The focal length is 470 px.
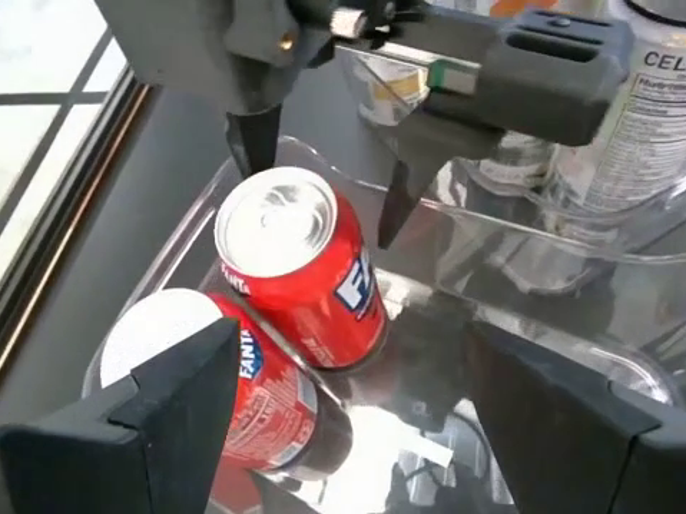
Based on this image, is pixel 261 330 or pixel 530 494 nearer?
pixel 530 494

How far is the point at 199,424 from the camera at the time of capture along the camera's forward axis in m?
0.077

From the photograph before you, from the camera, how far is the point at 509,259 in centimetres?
29.8

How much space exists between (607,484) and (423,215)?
27.0 centimetres

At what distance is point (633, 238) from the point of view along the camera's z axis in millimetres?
272

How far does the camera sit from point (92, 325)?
1.110 feet

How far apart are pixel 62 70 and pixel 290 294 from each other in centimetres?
262.3

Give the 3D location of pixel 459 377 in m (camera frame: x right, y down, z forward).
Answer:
(0.066, 0.069, 0.270)

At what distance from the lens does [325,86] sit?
1.348ft

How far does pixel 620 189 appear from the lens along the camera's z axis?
9.02 inches

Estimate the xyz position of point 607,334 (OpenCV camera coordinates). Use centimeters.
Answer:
(14.7, 4.3, 26.6)

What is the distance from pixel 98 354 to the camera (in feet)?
1.056

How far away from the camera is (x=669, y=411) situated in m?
0.067

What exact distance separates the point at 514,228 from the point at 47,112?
238.8cm

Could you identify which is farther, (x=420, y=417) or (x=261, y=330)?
(x=420, y=417)

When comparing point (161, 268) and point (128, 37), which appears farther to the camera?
point (161, 268)

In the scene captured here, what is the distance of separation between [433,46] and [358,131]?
0.236 m

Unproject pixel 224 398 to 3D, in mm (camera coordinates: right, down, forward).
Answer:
(-24, 28, 90)

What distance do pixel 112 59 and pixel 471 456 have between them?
8.138 ft

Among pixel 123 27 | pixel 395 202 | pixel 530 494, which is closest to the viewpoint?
pixel 530 494

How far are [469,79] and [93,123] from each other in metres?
0.409

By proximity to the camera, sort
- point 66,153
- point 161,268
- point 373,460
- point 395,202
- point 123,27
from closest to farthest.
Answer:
point 123,27, point 395,202, point 373,460, point 161,268, point 66,153

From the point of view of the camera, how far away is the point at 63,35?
7.794ft
